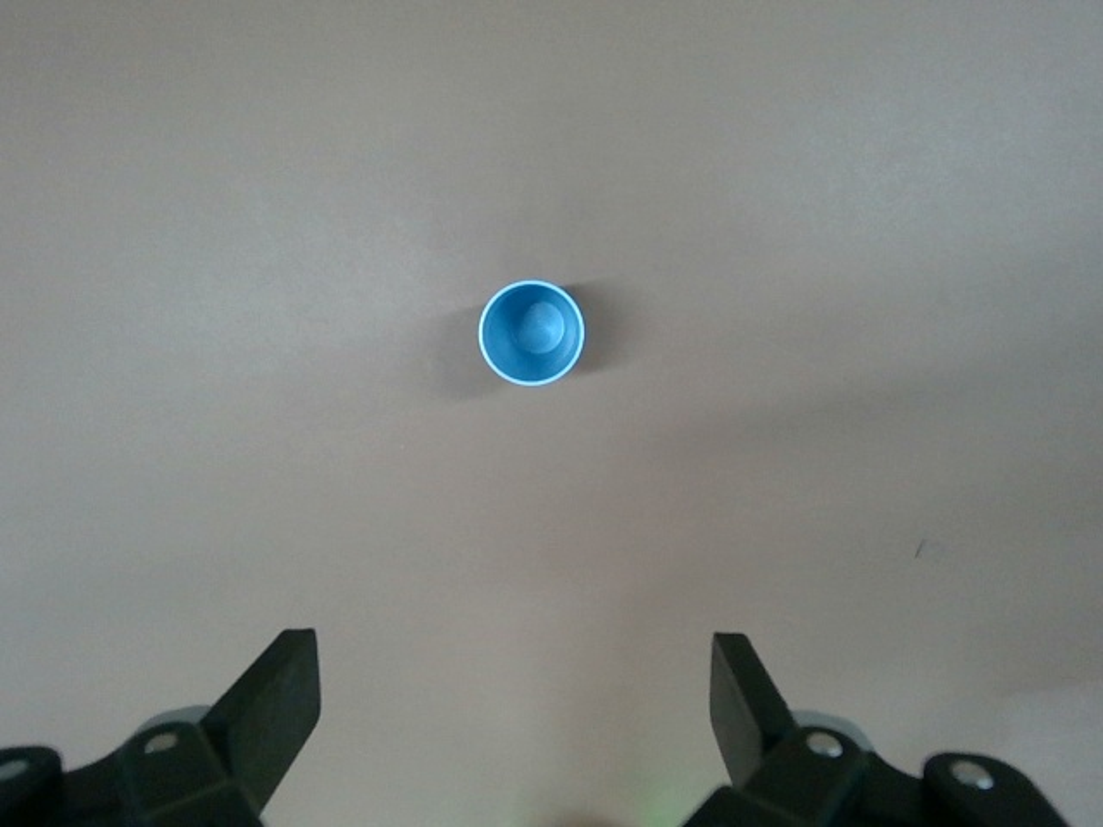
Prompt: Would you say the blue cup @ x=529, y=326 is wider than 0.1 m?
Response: Nope

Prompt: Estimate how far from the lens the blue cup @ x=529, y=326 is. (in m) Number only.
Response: 0.579

